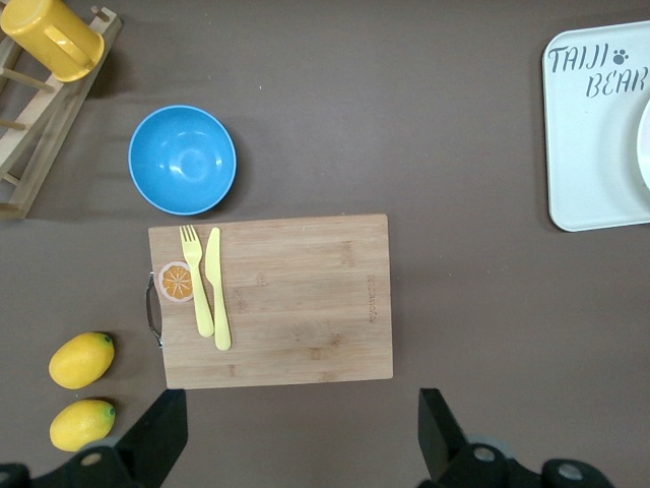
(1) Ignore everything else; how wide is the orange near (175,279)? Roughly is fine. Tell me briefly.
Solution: About 2 inches across.
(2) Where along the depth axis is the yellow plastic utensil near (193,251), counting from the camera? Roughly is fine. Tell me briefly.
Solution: Roughly 21 inches.
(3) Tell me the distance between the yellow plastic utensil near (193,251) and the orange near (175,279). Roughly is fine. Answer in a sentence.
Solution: My estimate is 2 inches.
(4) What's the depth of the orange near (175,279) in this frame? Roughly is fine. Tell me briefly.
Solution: Looks like 21 inches.
